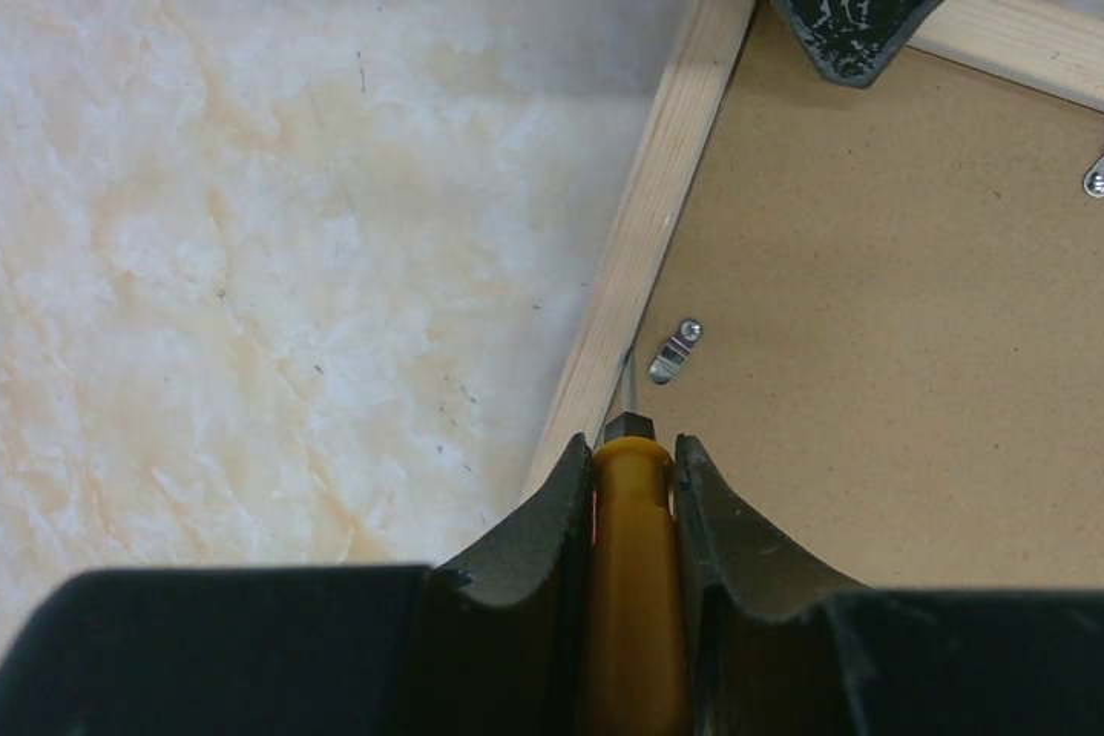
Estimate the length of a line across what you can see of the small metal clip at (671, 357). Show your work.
Real size ≈ 2.2 cm
Edge pixels: (656, 382), (695, 319)
Apparent size = √((695 - 656)² + (382 - 319)²) = 74 px
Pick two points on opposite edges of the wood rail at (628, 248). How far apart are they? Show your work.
Real size ≈ 1.6 cm
Edge pixels: (609, 241), (661, 260)
Apparent size = √((661 - 609)² + (260 - 241)²) = 55 px
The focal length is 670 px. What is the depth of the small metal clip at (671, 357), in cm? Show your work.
Distance from the camera = focal length × real size / apparent size = 670 × 2.2 / 74 = 19.9 cm
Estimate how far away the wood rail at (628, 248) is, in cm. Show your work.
Distance from the camera = focal length × real size / apparent size = 670 × 1.6 / 55 = 19.5 cm
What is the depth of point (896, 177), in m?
0.17
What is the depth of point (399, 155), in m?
0.21
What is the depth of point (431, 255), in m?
0.22
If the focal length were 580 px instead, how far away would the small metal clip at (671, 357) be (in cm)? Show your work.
Distance from the camera = focal length × real size / apparent size = 580 × 2.2 / 74 = 17.2 cm
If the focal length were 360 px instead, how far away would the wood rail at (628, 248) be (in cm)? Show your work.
Distance from the camera = focal length × real size / apparent size = 360 × 1.6 / 55 = 10.5 cm
